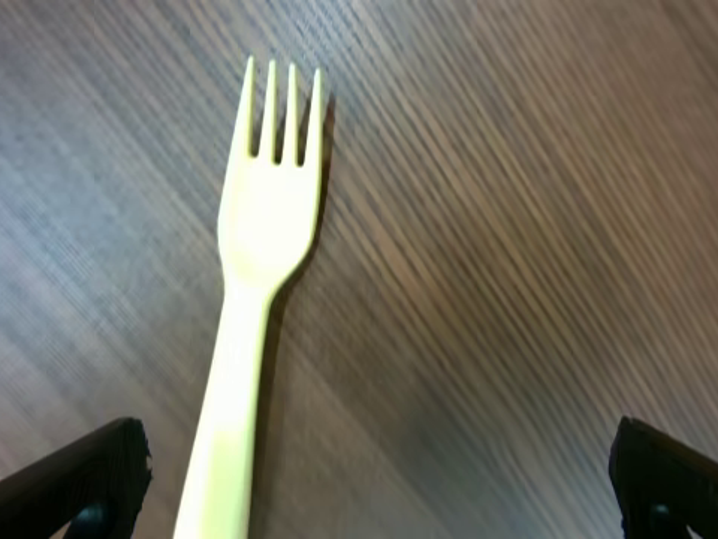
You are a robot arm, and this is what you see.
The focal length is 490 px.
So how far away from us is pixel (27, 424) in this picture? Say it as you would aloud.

one hundred fifty-two millimetres

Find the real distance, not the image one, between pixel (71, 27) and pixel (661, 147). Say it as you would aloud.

one hundred fifty-nine millimetres

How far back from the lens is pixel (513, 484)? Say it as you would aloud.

one hundred forty-one millimetres

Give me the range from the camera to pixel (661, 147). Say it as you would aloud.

one hundred twenty-two millimetres

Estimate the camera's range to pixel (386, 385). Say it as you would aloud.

one hundred thirty-nine millimetres

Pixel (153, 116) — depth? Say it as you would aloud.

one hundred thirty-three millimetres

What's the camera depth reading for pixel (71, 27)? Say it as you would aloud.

one hundred thirty-two millimetres

